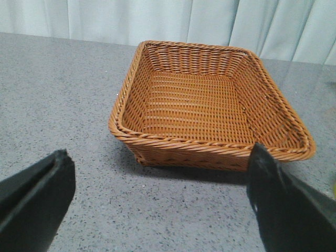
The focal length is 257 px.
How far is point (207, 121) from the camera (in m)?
0.41
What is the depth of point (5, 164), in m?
0.31
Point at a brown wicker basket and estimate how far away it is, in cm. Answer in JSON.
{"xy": [210, 152], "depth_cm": 27.5}
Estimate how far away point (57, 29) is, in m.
0.68
